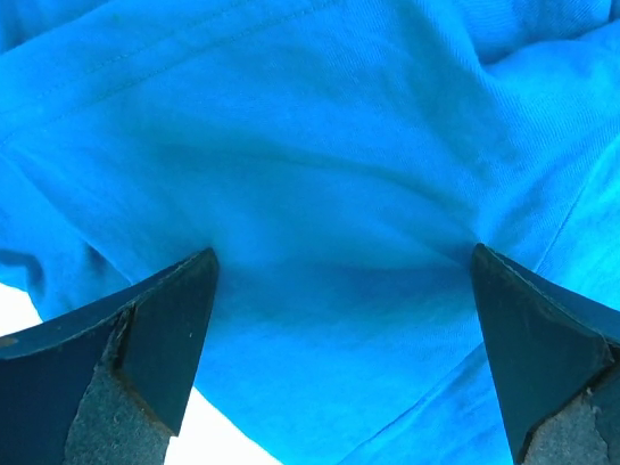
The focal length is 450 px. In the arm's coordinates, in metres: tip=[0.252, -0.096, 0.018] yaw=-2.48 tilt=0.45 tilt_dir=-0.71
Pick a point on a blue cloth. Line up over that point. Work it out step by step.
Blue cloth: pixel (336, 108)
Going straight down, the gripper lands at: (341, 258)
Offset right in the picture ≈ -0.001 m
Offset up in the picture ≈ 0.050 m
Picture right, in the arm's axes = (cos(yaw), sin(yaw)) = (cos(-2.48), sin(-2.48)) = (-0.789, -0.614)
Picture up, in the arm's axes = (-sin(yaw), cos(yaw)) = (0.614, -0.789)
Move = offset right * picture right + offset up * picture up = -0.001 * (-0.789, -0.614) + 0.050 * (0.614, -0.789) = (0.031, -0.039) m
Goal = tip + move = (0.252, -0.096) + (0.031, -0.039) = (0.283, -0.135) m
Distance to move = sqrt(0.031^2 + (-0.039)^2) = 0.050 m
Lined up before moving (within 0.02 m)? 0.050 >= 0.02, so no
